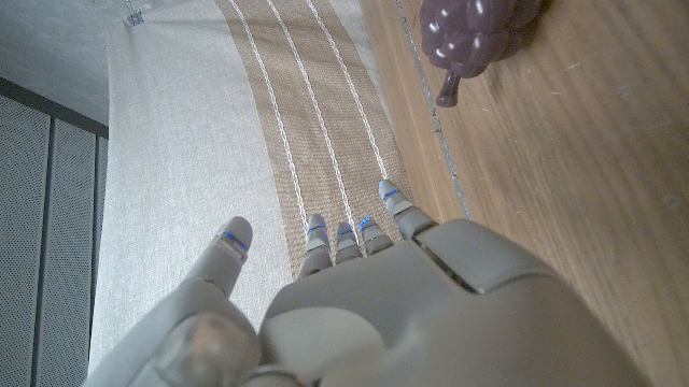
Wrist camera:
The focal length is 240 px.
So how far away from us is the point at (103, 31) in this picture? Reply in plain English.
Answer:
Relative to the camera, the point at (103, 31) sits at a depth of 0.955 m.
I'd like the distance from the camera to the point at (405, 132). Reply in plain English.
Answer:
Looking through the camera, the point at (405, 132) is about 0.488 m away.
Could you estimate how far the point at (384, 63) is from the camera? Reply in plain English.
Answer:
The z-distance from the camera to the point at (384, 63) is 0.529 m.
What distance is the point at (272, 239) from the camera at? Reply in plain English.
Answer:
The point at (272, 239) has a depth from the camera of 0.565 m.
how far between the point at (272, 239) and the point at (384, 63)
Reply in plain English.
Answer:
The point at (272, 239) and the point at (384, 63) sit about 0.442 m from each other.
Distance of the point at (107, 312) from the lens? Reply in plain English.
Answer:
Along the camera's viewing axis, the point at (107, 312) is 0.576 m out.
